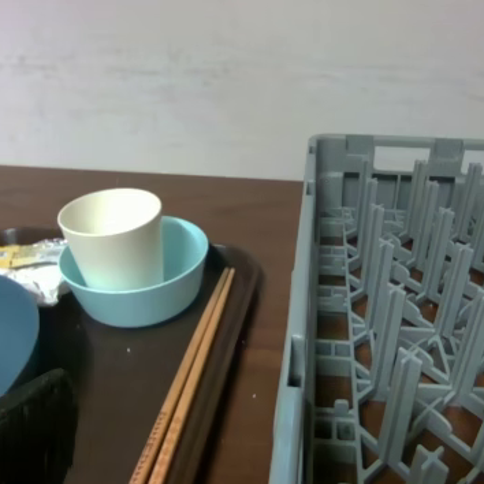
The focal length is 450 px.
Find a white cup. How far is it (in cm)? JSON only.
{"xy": [110, 219], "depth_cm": 36.1}
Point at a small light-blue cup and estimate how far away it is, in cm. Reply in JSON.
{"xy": [144, 306], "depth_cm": 33.6}
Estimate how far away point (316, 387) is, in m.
0.294
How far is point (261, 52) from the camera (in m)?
0.543
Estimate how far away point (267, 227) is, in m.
0.499
